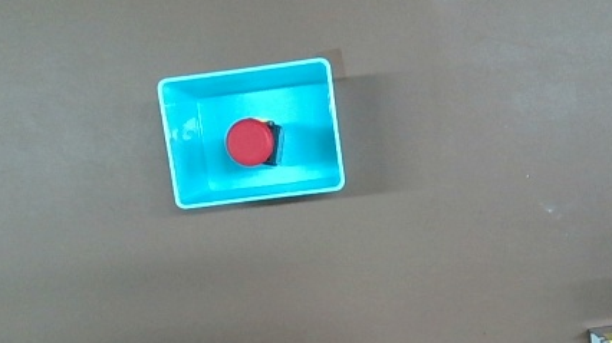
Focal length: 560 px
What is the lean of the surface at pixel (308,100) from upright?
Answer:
86°
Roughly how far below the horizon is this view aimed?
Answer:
83°
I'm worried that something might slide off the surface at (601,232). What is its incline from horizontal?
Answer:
0°
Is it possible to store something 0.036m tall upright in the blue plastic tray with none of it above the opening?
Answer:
yes
